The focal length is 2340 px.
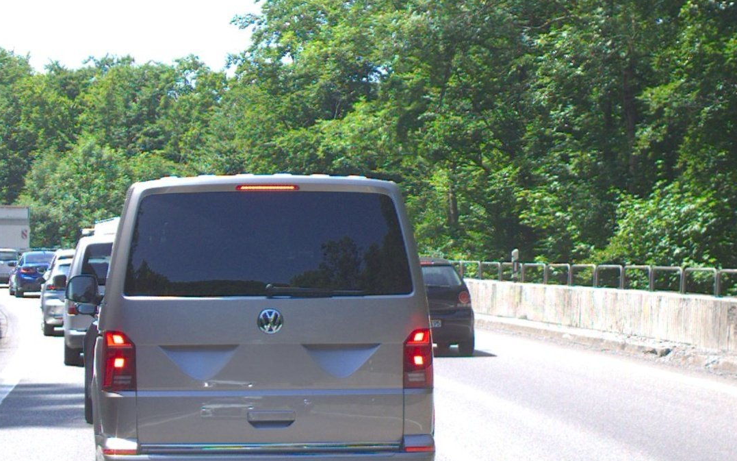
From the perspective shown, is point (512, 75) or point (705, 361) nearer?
point (705, 361)

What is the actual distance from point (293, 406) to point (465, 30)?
5570cm

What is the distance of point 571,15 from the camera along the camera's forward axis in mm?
68836

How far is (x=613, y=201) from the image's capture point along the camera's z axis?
56.5 metres

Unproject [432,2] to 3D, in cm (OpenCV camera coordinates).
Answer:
(188, -663, 6896)

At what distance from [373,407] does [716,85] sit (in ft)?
120

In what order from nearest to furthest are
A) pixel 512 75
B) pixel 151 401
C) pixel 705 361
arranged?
pixel 151 401 → pixel 705 361 → pixel 512 75

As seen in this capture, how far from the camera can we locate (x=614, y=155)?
57.0 m

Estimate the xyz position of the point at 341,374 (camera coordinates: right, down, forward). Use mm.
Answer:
(-133, 719, 11819)

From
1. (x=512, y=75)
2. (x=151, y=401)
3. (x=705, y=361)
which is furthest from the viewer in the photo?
(x=512, y=75)

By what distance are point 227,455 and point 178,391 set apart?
414 millimetres

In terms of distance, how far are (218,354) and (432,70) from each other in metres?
65.8

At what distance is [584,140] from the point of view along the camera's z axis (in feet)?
191

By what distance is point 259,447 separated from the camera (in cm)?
1193

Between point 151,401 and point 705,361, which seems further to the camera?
point 705,361

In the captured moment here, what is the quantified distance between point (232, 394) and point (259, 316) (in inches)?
16.4

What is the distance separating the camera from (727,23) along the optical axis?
141 ft

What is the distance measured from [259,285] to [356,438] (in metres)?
0.93

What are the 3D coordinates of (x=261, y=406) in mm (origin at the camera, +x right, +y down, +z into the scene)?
(-547, 889, 11902)

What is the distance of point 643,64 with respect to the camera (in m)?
56.1

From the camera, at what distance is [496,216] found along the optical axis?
3062 inches

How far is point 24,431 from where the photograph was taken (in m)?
19.9
